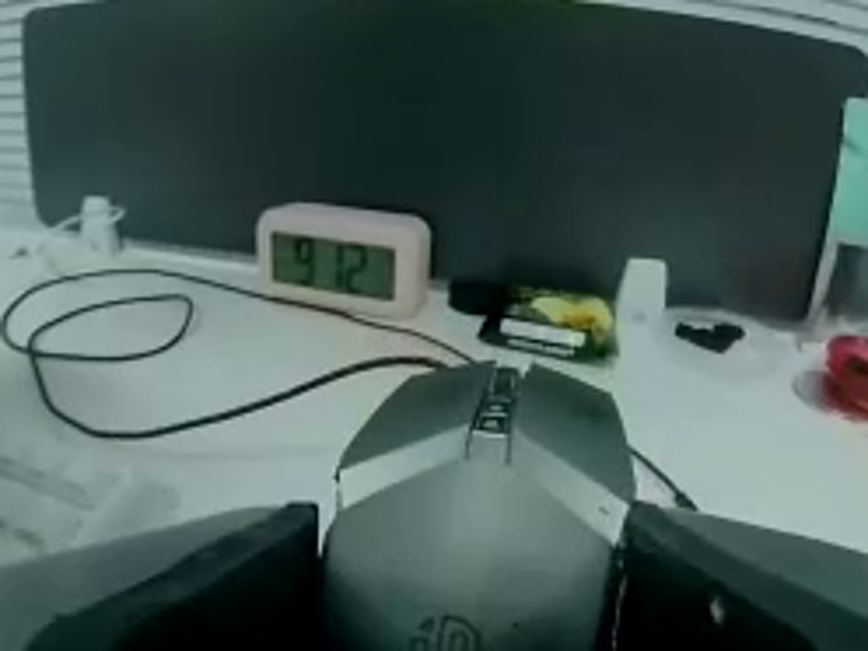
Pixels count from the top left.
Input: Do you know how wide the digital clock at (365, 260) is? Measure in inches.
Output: 3.1 in, roughly.
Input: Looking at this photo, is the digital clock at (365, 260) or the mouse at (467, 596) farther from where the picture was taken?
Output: The digital clock is more distant.
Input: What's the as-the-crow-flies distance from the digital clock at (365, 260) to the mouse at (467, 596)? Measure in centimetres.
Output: Roughly 34.2 cm in a straight line.
